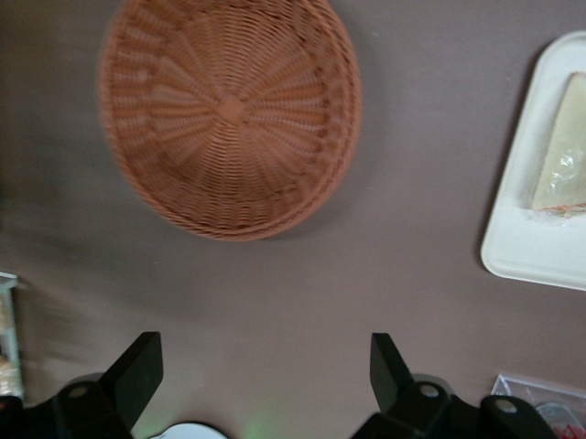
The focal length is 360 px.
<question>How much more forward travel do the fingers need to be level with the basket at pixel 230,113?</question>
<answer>28.2 centimetres</answer>
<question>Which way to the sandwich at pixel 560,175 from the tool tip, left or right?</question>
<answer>Right</answer>
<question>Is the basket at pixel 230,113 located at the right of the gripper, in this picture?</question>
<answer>No</answer>
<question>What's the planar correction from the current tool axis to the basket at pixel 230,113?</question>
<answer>6.3 centimetres to the left and 13.8 centimetres up</answer>
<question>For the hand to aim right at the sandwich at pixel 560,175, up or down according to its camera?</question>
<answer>Up</answer>
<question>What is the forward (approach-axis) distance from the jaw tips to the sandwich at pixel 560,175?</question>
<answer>24.0 centimetres</answer>
